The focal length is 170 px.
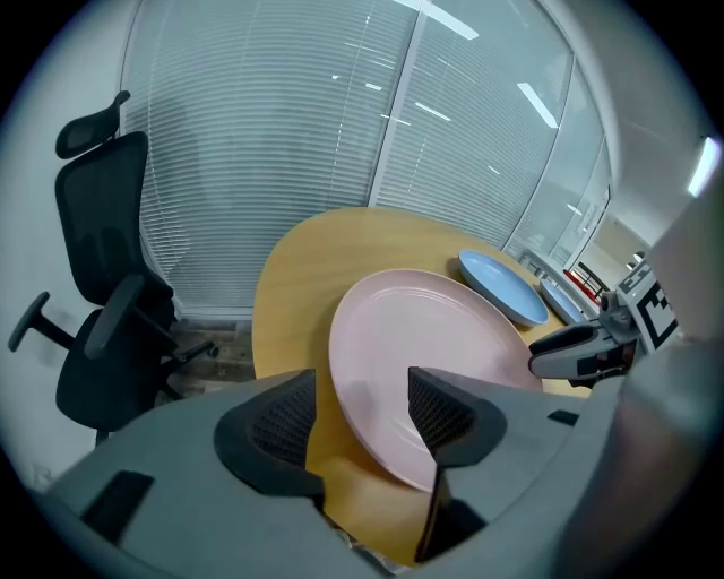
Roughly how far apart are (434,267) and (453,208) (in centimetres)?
66.9

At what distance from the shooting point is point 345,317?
14.0 cm

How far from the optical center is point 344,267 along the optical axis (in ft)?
0.932

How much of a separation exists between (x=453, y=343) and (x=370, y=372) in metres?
0.089

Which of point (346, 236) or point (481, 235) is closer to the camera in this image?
point (346, 236)

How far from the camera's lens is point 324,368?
0.142m

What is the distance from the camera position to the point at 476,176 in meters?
0.701

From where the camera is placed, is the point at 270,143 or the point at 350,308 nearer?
the point at 350,308

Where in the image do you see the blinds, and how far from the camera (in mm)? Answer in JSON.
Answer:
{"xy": [283, 148], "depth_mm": 472}

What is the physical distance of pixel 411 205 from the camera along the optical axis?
2.451 feet

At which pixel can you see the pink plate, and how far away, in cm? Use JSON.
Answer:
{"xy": [430, 338], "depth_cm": 15.2}

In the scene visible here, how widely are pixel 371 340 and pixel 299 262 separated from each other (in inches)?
7.53

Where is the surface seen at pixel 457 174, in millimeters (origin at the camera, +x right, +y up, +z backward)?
(456, 551, -680)

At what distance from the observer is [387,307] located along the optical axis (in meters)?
0.162

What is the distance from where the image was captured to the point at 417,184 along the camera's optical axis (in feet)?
2.256

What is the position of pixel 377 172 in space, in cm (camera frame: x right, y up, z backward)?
(5.4, 45.5, -59.7)

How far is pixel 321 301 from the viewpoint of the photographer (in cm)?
21.4

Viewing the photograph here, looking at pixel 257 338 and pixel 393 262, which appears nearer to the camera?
pixel 257 338

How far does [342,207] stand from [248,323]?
931 mm
